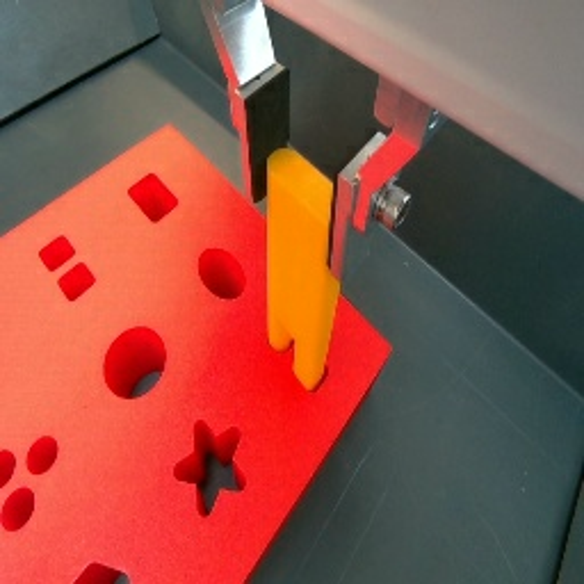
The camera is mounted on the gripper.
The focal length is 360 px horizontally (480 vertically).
Estimate the distance between the camera and pixel column 452, row 418. Round it.
Answer: Roughly 0.27 m from the viewpoint.
what is the distance from camera to pixel column 174, row 268 minus the distance to pixel column 281, row 514
Round it.
Answer: About 0.06 m.
Would you say pixel column 434, row 475 lies more than 0.1 m from where the camera is?
Answer: Yes
